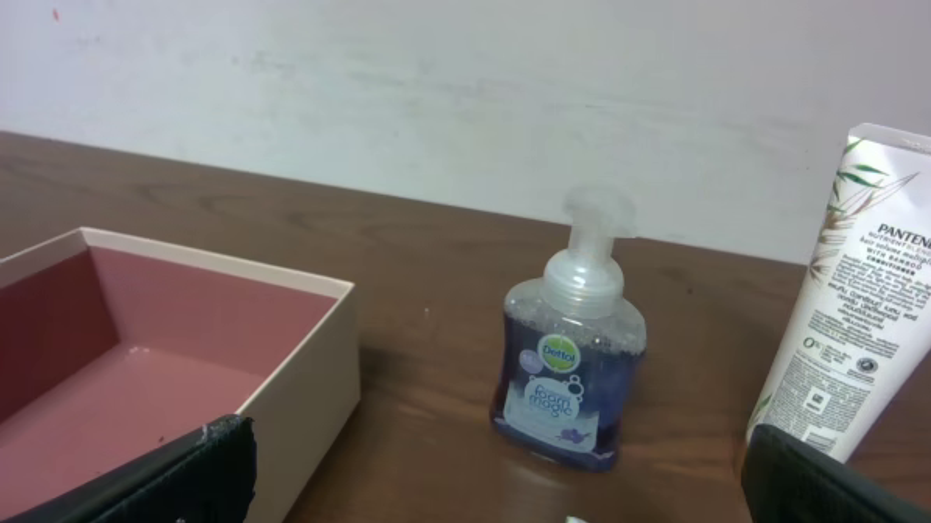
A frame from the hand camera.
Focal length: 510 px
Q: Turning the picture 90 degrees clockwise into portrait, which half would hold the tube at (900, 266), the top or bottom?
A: bottom
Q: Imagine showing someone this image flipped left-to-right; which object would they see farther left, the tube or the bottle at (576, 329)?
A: the tube
